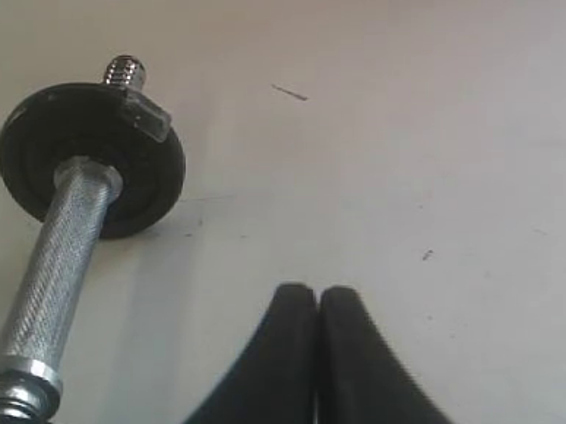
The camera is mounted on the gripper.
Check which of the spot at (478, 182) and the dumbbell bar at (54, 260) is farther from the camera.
the spot at (478, 182)

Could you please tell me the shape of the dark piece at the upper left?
Round, like a disc

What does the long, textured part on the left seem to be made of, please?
It seems to be made of metal.

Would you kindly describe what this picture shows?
A dumbbell with a black weight plate lies at the left on a pale, marked surface, with the dark tips of a gripper at the bottom of the view.

